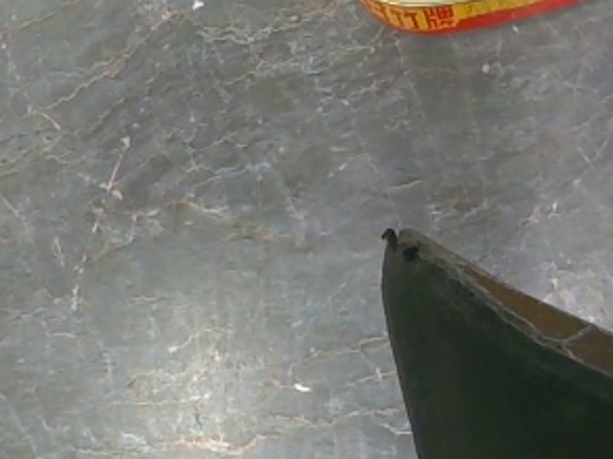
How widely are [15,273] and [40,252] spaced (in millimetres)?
14

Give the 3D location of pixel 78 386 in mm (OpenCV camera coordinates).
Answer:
(-89, 61, 314)

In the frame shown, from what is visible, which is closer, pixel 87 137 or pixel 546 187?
pixel 546 187

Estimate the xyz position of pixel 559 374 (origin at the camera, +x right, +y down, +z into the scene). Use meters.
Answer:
(0.026, 0.015, 0.092)

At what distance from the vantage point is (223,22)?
0.984 ft

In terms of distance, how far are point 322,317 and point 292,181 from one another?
49mm

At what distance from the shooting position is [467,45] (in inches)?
11.14

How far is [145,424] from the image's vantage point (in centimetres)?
30.8

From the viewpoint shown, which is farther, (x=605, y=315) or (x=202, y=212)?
(x=202, y=212)

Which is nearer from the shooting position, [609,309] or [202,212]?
[609,309]

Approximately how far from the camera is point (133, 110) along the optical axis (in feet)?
1.01

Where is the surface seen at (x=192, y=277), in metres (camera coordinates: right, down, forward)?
(-0.043, 0.018, 0.304)

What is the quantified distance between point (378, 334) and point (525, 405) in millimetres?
192

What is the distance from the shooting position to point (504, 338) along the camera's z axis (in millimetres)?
104

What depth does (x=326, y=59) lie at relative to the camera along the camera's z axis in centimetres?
29.3

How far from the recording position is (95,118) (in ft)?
1.02

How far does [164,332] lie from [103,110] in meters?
0.09

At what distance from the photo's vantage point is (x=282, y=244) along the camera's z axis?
297 mm

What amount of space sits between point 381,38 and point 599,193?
8.6 cm

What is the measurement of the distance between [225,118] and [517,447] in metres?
0.22

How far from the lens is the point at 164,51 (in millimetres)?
305
